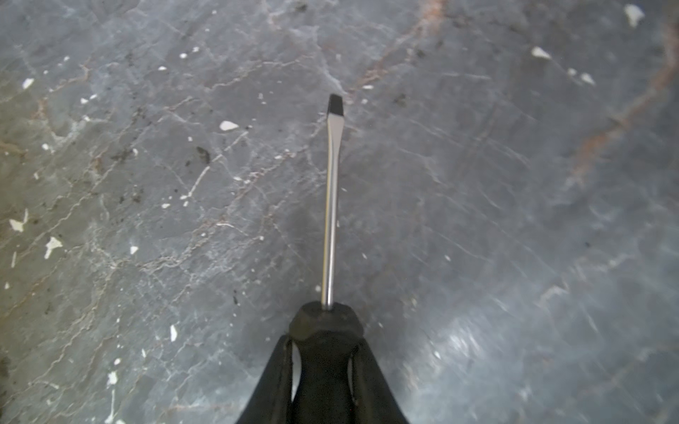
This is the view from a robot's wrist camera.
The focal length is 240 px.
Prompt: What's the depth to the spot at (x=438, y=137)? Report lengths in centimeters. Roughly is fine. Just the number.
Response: 12

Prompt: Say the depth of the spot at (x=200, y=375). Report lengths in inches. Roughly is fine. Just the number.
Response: 5

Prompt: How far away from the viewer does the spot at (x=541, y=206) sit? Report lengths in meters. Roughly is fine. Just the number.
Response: 0.11

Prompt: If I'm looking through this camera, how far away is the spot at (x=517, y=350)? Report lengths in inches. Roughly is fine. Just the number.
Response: 4

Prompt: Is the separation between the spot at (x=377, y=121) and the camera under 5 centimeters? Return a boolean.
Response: false

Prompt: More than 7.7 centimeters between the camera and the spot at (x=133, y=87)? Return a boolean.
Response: true

